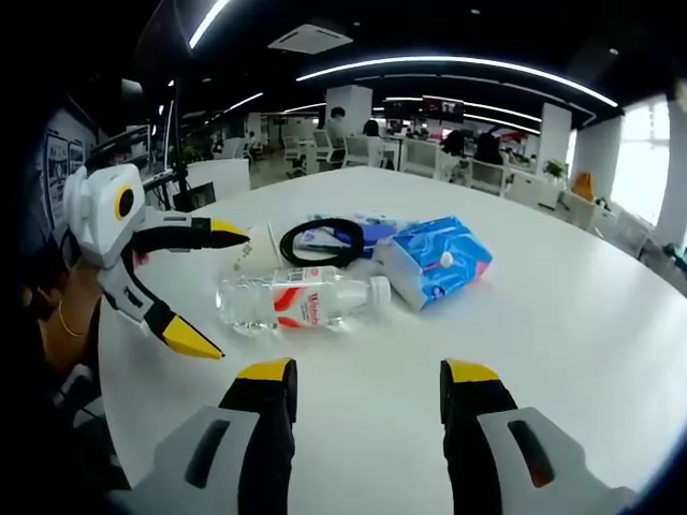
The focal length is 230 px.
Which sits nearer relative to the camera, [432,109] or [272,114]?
[432,109]

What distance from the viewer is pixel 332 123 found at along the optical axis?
322.1 cm

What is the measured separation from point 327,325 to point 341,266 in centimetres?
11.0

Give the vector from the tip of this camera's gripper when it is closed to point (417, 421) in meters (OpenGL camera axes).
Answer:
(0.032, -0.079, -0.025)

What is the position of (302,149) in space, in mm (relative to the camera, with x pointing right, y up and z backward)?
(-1318, 2318, -4240)

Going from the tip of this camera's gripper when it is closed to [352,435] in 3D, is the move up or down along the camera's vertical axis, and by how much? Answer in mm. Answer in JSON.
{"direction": "down", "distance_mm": 83}

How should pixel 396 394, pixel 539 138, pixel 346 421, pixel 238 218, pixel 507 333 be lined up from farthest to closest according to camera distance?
pixel 539 138 > pixel 238 218 > pixel 507 333 > pixel 396 394 > pixel 346 421

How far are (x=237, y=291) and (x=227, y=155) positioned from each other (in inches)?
112.00

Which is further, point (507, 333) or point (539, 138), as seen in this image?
point (539, 138)

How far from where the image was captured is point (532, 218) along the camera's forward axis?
63.2cm

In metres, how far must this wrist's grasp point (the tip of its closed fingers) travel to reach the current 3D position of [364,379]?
0.082

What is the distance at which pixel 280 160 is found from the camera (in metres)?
4.852

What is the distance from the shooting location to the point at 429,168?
2.500m

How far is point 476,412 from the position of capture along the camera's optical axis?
6.4 cm

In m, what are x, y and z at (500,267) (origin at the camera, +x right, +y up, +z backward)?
(0.242, -0.013, -0.357)

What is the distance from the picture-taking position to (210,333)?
0.213 metres

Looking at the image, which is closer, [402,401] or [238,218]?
[402,401]

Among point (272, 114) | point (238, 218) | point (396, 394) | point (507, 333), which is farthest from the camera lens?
point (272, 114)

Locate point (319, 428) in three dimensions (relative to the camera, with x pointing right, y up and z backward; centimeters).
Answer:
(-3.7, -13.6, -14.5)

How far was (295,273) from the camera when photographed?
231 mm

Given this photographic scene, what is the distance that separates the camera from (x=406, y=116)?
3196 millimetres

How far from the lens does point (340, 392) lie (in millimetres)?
177

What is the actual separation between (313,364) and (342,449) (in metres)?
0.089

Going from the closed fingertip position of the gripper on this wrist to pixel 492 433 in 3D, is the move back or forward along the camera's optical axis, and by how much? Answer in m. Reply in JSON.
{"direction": "back", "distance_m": 0.080}

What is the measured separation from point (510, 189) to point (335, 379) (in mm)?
3305

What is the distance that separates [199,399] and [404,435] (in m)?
0.189

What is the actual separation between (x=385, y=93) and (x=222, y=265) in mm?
5969
